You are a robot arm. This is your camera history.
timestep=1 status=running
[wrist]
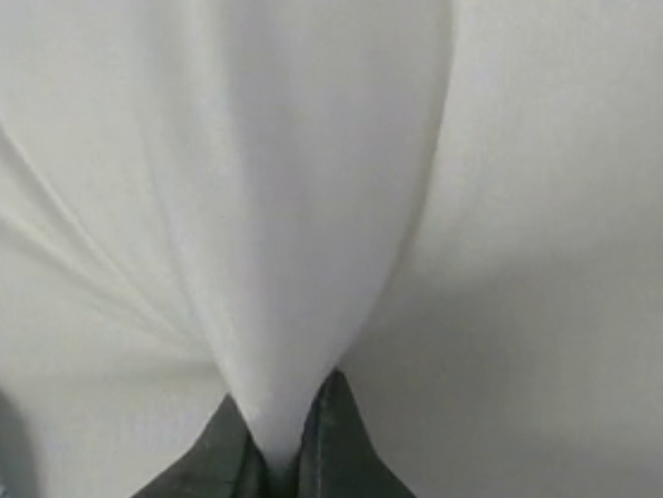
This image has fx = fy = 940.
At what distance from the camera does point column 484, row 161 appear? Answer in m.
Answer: 0.167 m
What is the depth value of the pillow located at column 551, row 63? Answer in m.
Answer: 0.165 m
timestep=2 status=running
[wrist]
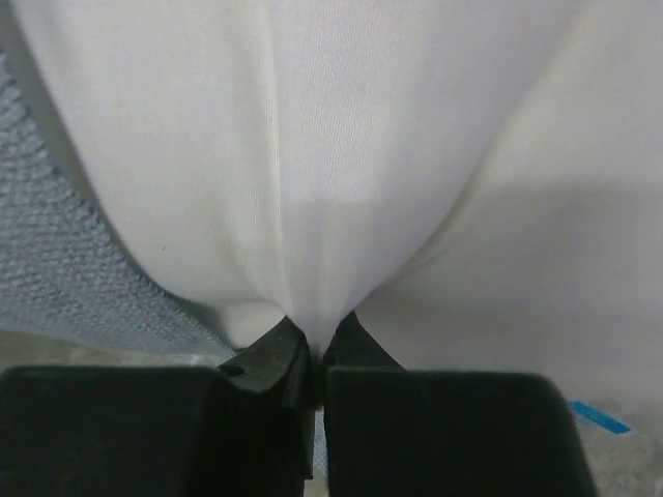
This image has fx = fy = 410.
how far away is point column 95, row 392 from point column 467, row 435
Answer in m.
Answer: 0.030 m
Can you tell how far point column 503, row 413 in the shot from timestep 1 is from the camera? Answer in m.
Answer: 0.167 m
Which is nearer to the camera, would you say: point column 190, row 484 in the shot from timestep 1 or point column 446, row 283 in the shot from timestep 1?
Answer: Point column 190, row 484 in the shot from timestep 1
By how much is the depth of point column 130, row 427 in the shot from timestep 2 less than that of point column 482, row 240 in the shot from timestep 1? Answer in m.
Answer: 0.136 m
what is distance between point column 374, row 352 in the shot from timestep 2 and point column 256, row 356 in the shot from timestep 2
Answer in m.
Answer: 0.025 m
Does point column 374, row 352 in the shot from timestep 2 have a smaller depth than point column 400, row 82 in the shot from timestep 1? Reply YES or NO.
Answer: YES
